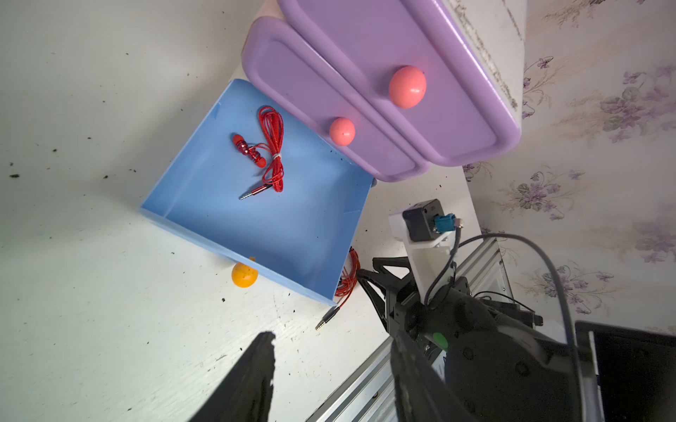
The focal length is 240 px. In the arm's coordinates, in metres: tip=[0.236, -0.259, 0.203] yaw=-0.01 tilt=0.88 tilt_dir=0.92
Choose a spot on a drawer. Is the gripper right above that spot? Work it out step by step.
Drawer: at (303, 204)
Spot straight below the gripper: (224, 291)
Offset right in the image ≈ 0.090 m
Offset up in the image ≈ 0.099 m
Image right, in the arm's axes = (cos(yaw), sin(yaw)) = (cos(-0.01), sin(-0.01)) = (1.000, -0.010)
Image up, in the arm's axes = (-sin(yaw), cos(yaw)) = (0.010, 1.000)
Move = offset right × image right + offset up × image up = 0.090 × (1.000, -0.010) + 0.099 × (0.010, 1.000) = (0.091, 0.098) m
Goal = tip + move = (0.236, -0.259) + (0.091, 0.098) = (0.327, -0.161) m
Distance to move = √(0.091² + 0.098²) = 0.134 m
Lined up (within 0.02 m)? 0.134 ≥ 0.02, so no
